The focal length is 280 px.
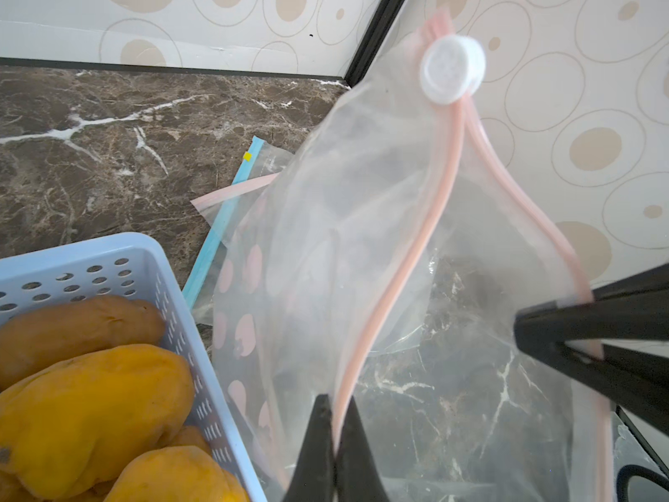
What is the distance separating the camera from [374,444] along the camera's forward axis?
27.9cm

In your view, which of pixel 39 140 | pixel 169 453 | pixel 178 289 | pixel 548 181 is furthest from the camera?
pixel 548 181

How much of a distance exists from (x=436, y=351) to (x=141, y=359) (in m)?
0.330

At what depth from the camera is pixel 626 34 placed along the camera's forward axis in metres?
0.371

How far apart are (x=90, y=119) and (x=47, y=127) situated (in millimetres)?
38

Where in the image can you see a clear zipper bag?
(368,216)

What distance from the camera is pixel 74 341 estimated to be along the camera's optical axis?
166 mm

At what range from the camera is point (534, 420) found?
39.4 cm

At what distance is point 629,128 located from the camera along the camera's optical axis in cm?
39.3

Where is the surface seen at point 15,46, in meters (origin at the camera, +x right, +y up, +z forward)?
(-0.363, 0.218, 0.316)

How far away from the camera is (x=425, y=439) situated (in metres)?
0.307

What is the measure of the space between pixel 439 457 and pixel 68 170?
0.468m

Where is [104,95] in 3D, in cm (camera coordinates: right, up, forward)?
(-27.1, 17.1, 32.7)

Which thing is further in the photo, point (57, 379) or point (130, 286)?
point (130, 286)

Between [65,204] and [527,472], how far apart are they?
57.6cm

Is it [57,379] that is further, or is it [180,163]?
[180,163]

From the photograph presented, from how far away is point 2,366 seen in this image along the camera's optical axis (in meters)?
0.153

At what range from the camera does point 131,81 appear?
0.353 m
